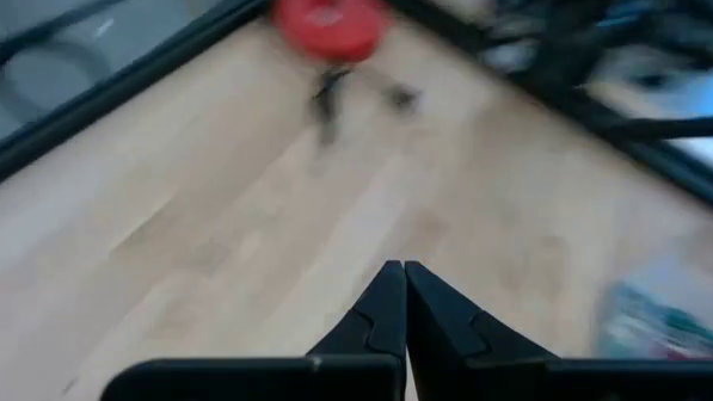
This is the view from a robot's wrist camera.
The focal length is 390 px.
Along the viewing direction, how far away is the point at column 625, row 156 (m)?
0.547
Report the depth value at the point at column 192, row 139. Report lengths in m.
0.398
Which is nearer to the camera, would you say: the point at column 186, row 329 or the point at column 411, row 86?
point at column 186, row 329
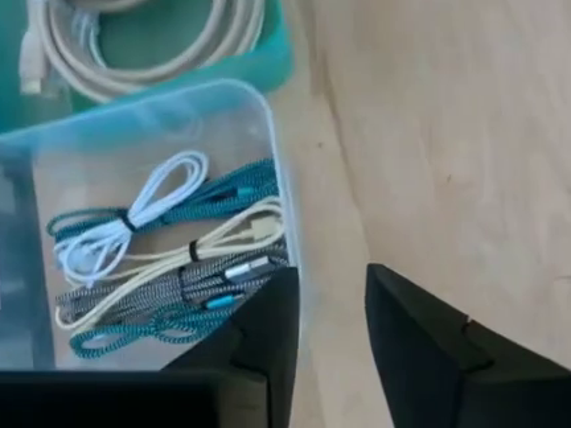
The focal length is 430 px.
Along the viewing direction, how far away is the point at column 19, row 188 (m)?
0.300
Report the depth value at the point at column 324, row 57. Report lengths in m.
0.275
